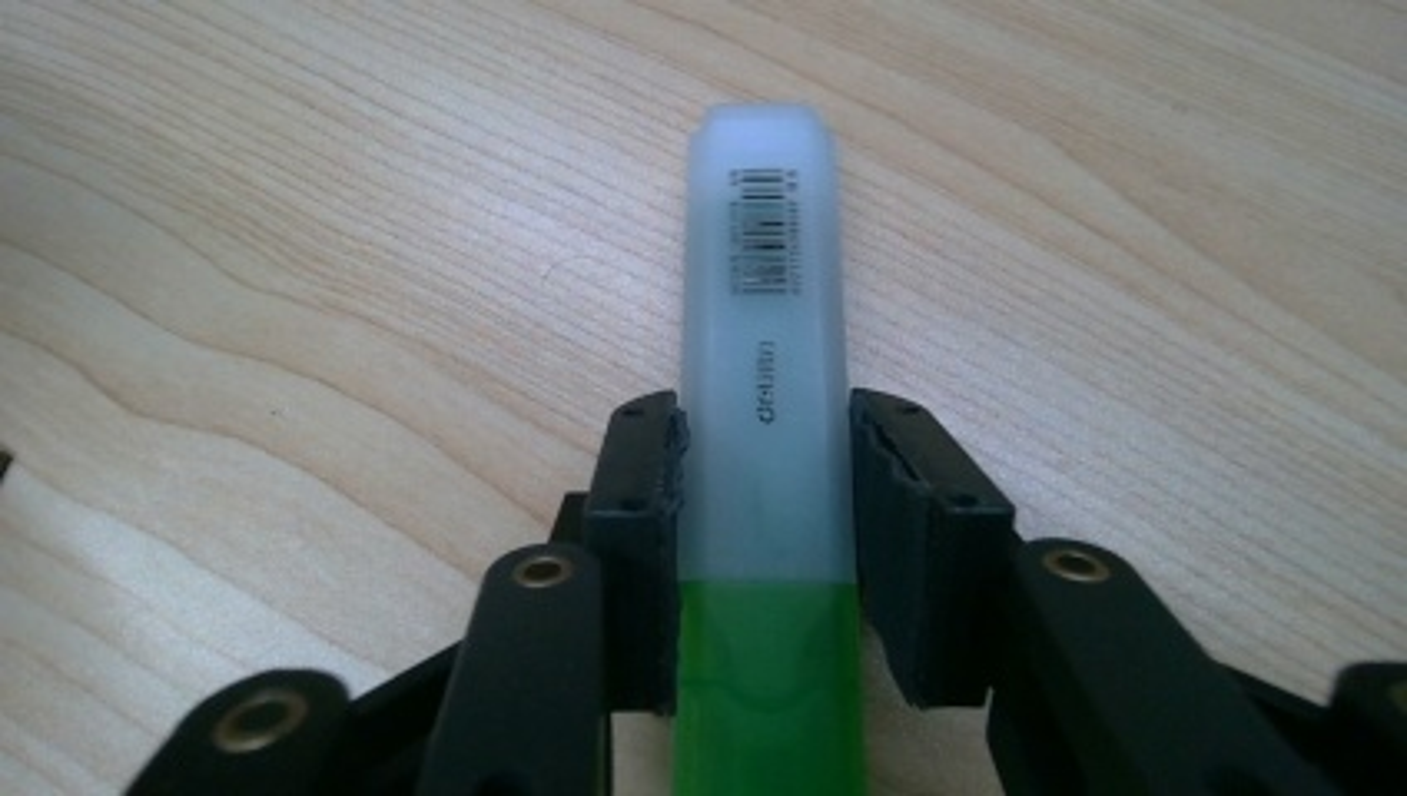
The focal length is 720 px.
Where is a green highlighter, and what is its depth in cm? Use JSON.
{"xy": [768, 737], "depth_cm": 7.2}
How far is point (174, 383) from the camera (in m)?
0.120
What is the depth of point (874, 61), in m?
0.143
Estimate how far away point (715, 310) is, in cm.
8.9
